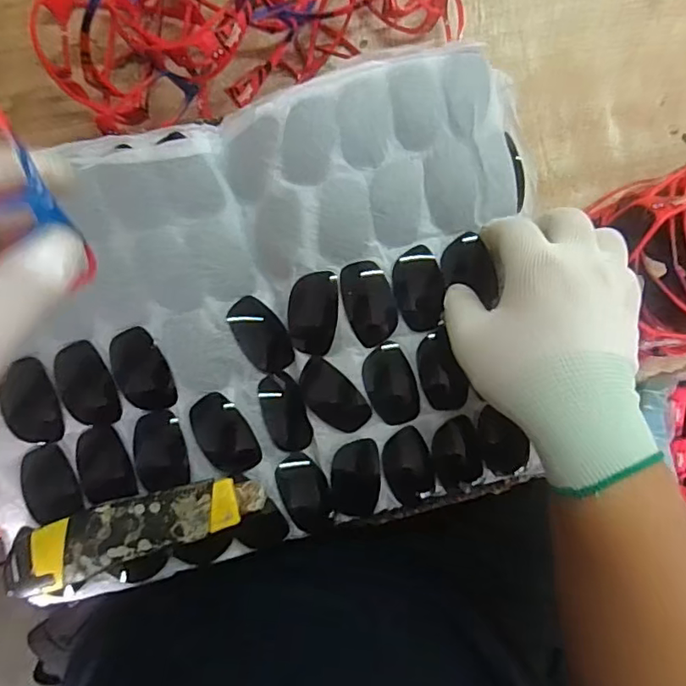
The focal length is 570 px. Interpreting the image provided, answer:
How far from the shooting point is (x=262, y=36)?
0.464 m

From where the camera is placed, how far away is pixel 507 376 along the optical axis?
0.962 feet

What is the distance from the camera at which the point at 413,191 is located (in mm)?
363

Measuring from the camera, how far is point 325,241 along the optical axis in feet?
1.195

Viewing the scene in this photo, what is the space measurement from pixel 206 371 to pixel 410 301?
146 mm

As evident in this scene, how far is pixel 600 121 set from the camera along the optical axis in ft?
1.595

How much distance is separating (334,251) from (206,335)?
0.100 metres

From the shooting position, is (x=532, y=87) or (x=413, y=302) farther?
(x=532, y=87)

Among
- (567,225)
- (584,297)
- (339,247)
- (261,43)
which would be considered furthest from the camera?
(261,43)

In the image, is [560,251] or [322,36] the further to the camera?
[322,36]

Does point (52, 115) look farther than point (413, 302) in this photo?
Yes

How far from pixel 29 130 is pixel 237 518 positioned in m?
0.361

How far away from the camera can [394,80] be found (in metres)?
0.353

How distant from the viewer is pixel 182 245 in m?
0.362

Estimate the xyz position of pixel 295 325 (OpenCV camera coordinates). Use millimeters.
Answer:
(-33, -12, 392)

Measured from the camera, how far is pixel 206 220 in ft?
1.194

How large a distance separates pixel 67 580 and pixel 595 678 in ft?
1.008

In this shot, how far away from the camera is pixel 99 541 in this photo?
0.350 metres

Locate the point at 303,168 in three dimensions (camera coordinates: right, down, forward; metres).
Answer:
(-0.025, -0.111, 0.355)

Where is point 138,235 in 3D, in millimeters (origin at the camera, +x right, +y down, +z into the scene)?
(-131, -69, 359)

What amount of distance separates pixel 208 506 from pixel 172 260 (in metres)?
0.158

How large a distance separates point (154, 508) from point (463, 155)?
0.969 feet

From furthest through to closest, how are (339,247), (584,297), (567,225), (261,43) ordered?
(261,43)
(339,247)
(567,225)
(584,297)
